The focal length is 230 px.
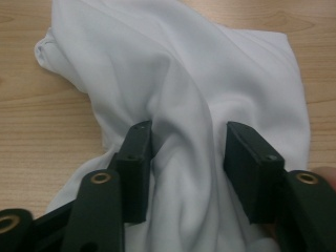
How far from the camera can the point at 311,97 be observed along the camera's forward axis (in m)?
0.135

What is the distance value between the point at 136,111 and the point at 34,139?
6.2 cm

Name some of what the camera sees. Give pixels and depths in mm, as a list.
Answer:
- cloth (185, 79): 96 mm

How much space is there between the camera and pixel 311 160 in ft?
0.339

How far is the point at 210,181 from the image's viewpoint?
8.3 cm

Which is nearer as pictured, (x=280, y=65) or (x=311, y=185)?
(x=311, y=185)

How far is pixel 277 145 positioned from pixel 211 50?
0.174 feet

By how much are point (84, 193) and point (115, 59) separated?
0.216 feet

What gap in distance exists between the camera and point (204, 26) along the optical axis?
11.3 centimetres

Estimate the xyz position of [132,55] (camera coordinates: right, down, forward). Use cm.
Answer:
(-1.6, -3.1, 10.1)

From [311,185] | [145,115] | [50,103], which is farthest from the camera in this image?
[50,103]

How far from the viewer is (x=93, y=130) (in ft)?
0.405

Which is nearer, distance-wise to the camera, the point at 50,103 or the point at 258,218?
the point at 258,218

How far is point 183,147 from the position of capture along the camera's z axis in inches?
3.45

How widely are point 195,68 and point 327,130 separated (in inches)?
3.17

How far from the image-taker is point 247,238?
0.254 feet

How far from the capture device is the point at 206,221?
0.258ft

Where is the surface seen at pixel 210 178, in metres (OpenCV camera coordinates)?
(0.016, 0.019, 0.083)
